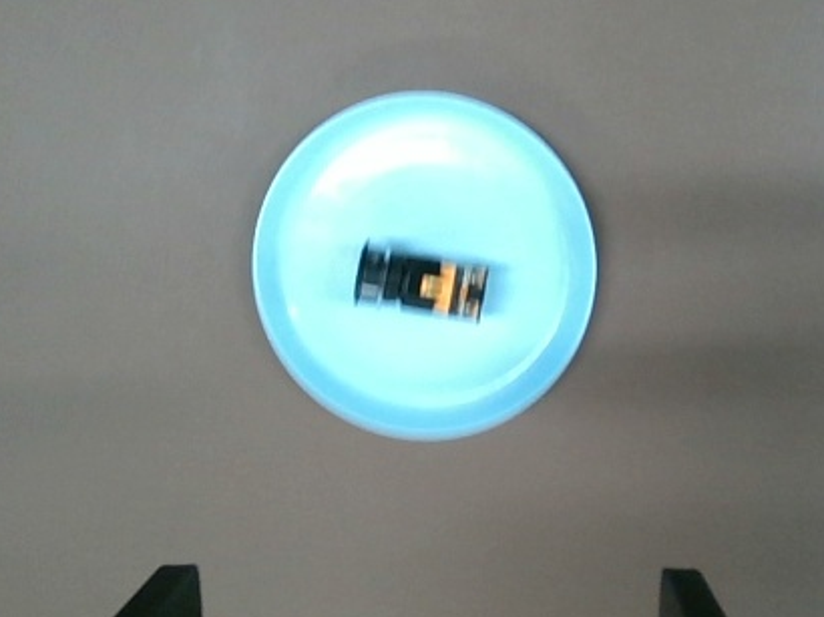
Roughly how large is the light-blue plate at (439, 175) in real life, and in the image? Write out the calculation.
Actual span ~ 18.8 cm
Edges: (425, 93), (425, 439)
Span in the image = 439 - 93 = 346 px
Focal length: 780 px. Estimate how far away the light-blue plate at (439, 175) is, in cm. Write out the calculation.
Depth = focal length * actual span / span in the image = 780 * 18.8 / 346 = 42.4 cm
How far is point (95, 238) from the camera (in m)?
0.443
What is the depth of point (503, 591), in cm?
47.0
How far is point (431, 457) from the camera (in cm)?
45.7
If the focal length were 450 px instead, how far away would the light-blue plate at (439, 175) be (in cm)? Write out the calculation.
Depth = focal length * actual span / span in the image = 450 * 18.8 / 346 = 24.5 cm
